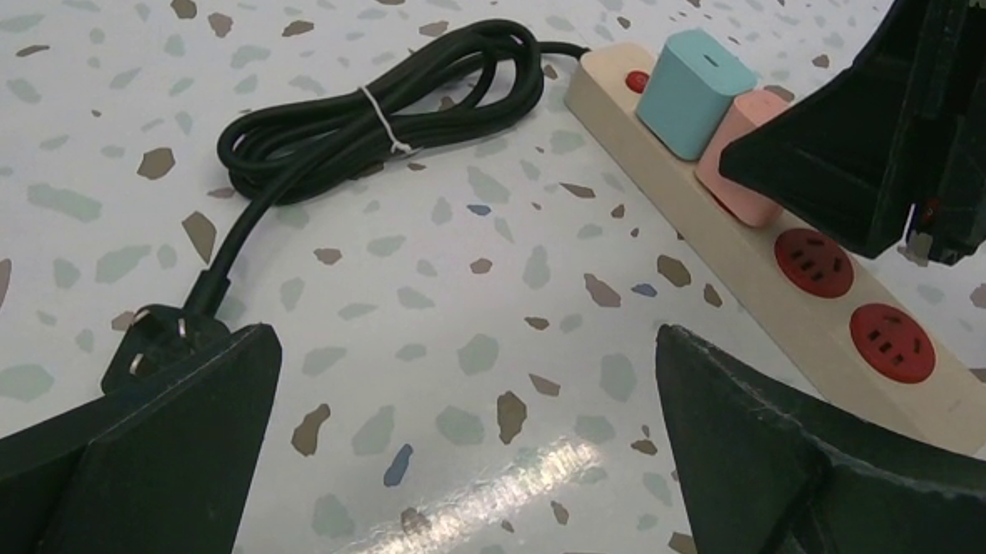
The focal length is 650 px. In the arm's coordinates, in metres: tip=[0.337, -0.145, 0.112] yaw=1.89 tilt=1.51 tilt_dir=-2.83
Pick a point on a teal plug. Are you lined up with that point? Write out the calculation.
Teal plug: at (698, 94)
Where the gripper would land if it went straight down: (425, 483)
Gap right in the picture ~ 0.104 m
Gap up in the picture ~ 0.151 m
Picture right, in the arm's axes = (cos(yaw), sin(yaw)) = (cos(1.89), sin(1.89)) = (-0.314, 0.949)
Picture up, in the arm's axes = (-sin(yaw), cos(yaw)) = (-0.949, -0.314)
Move = gap right * picture right + gap up * picture up = 0.104 * (-0.314, 0.949) + 0.151 * (-0.949, -0.314) = (-0.176, 0.051) m
New position = tip + move = (0.337, -0.145) + (-0.176, 0.051) = (0.161, -0.094) m
Length of the move = sqrt((-0.176)**2 + 0.051**2) = 0.183 m
Lined up (within 0.02 m)? 0.183 >= 0.02, so no
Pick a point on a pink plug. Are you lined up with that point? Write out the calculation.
Pink plug: at (723, 186)
Where the gripper would land if it went straight down: (425, 483)
Gap right in the picture ~ 0.120 m
Gap up in the picture ~ 0.120 m
Picture right, in the arm's axes = (cos(yaw), sin(yaw)) = (cos(1.89), sin(1.89)) = (-0.314, 0.949)
Picture up, in the arm's axes = (-sin(yaw), cos(yaw)) = (-0.949, -0.314)
Move = gap right * picture right + gap up * picture up = 0.120 * (-0.314, 0.949) + 0.120 * (-0.949, -0.314) = (-0.152, 0.076) m
New position = tip + move = (0.337, -0.145) + (-0.152, 0.076) = (0.185, -0.069) m
Length of the move = sqrt((-0.152)**2 + 0.076**2) = 0.170 m
Lined up (within 0.02 m)? 0.170 >= 0.02, so no
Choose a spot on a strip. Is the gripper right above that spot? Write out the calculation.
Strip: at (940, 411)
Where the gripper would land if it went straight down: (425, 483)
Gap right in the picture ~ 0.200 m
Gap up in the picture ~ 0.029 m
Picture right, in the arm's axes = (cos(yaw), sin(yaw)) = (cos(1.89), sin(1.89)) = (-0.314, 0.949)
Picture up, in the arm's axes = (-sin(yaw), cos(yaw)) = (-0.949, -0.314)
Move = gap right * picture right + gap up * picture up = 0.200 * (-0.314, 0.949) + 0.029 * (-0.949, -0.314) = (-0.090, 0.181) m
New position = tip + move = (0.337, -0.145) + (-0.090, 0.181) = (0.247, 0.036) m
Length of the move = sqrt((-0.090)**2 + 0.181**2) = 0.202 m
Lined up (within 0.02 m)? 0.202 >= 0.02, so no
